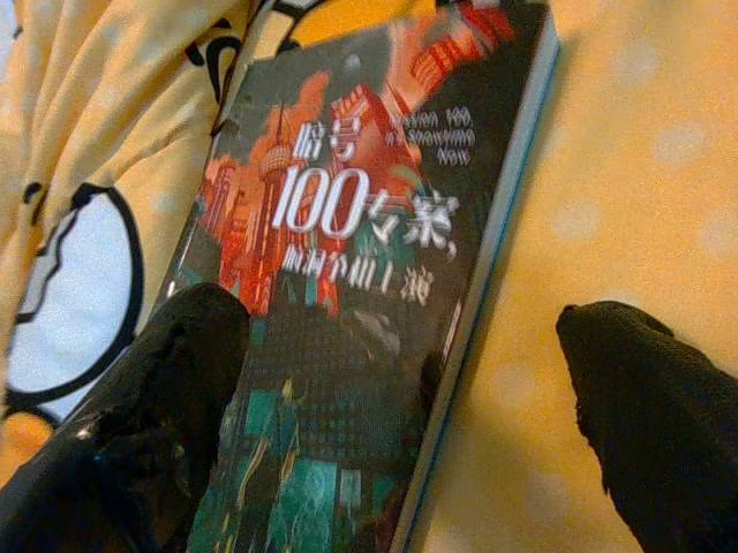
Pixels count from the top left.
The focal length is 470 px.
depth to the spot at (501,27):
13 cm.
the spot at (264,97) camera depth:
19 cm.
the spot at (256,216) depth value:
18 cm.
Euclidean distance the spot at (501,27) to the spot at (20,312):
28 cm.
the spot at (414,471) distance from viewpoint:
12 cm.
farther item, the spot at (20,312) vs the spot at (371,159):
The spot at (20,312).
